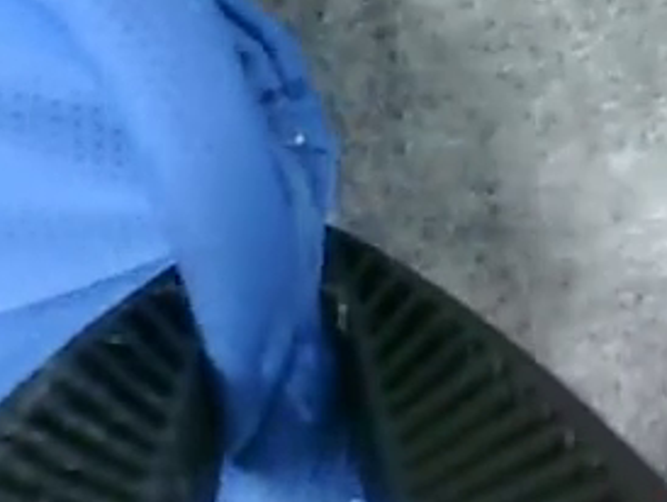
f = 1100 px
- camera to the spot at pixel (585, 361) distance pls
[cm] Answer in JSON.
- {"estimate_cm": 15.5}
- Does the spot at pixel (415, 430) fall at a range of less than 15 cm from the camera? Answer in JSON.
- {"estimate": true}
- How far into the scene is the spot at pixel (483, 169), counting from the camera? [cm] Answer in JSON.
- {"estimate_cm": 14.1}
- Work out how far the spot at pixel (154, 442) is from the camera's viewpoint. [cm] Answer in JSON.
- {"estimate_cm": 10.1}
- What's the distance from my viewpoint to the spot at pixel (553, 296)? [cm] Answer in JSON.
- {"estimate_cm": 15.0}
